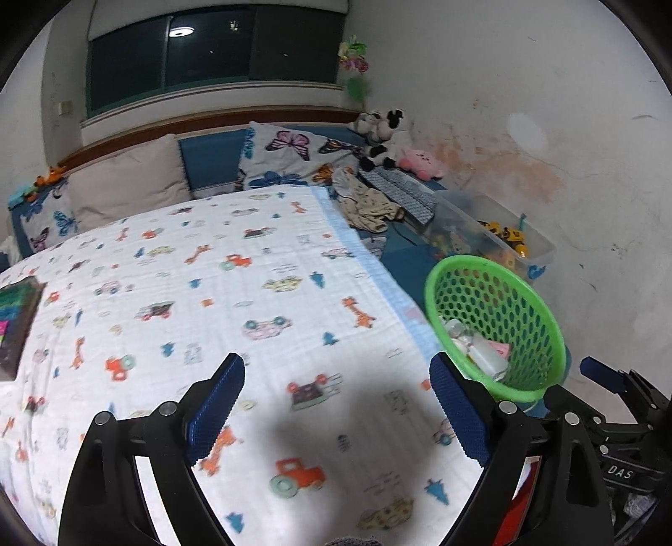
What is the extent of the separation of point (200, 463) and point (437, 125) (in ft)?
4.681

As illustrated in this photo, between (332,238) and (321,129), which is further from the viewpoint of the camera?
(321,129)

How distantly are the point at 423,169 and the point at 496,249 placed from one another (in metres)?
0.603

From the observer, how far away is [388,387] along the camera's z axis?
237mm

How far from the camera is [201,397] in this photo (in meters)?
0.075

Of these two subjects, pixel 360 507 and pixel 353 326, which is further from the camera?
pixel 353 326

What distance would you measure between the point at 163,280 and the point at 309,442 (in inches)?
11.33

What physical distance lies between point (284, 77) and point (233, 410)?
85.15 inches

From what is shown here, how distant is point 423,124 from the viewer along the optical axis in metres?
1.103

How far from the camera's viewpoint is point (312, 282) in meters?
0.340

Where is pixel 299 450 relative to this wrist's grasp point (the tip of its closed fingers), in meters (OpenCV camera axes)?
(-0.030, 0.103, 0.053)

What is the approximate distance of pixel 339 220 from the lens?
472 mm

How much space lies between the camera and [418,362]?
0.858ft

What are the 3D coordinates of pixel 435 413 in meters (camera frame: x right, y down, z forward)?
(0.098, 0.125, 0.218)

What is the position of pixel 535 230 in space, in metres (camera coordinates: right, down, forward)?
(0.751, -0.208, 0.742)

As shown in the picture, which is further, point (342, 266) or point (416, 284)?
point (416, 284)

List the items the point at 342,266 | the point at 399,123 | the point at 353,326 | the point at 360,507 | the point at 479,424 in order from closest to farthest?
the point at 479,424 → the point at 360,507 → the point at 353,326 → the point at 342,266 → the point at 399,123

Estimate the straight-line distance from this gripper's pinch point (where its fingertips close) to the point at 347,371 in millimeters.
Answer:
128

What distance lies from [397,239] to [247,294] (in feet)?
2.727

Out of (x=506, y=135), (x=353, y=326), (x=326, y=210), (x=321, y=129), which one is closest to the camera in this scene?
(x=353, y=326)

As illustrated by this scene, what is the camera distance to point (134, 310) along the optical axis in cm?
26.3

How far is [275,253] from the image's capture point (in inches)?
14.93

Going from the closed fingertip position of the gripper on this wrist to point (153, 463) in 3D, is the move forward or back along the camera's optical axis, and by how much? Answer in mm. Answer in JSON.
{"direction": "back", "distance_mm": 88}

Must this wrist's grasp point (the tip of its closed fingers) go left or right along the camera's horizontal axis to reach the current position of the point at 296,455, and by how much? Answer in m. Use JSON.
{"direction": "left", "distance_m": 0.032}

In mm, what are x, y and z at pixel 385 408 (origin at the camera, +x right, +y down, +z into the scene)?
(47, 115, 221)

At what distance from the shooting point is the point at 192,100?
1.237 metres

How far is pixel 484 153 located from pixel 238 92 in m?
1.620
